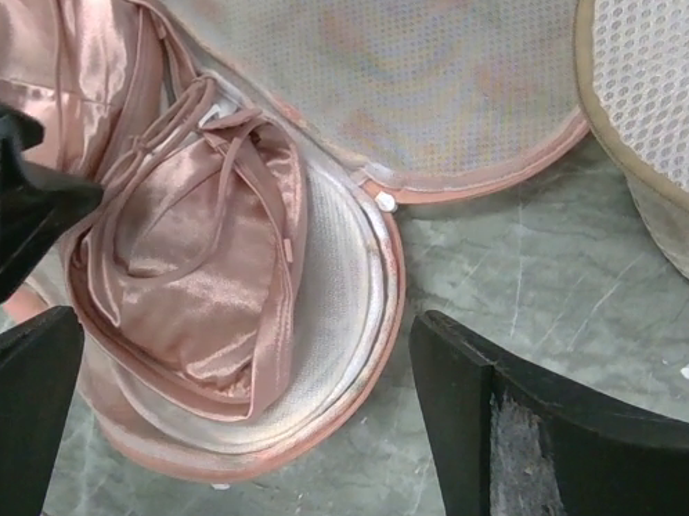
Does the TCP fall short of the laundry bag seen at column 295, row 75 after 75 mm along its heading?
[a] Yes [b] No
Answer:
a
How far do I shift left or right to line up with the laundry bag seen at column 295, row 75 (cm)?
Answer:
1.9 cm to the right
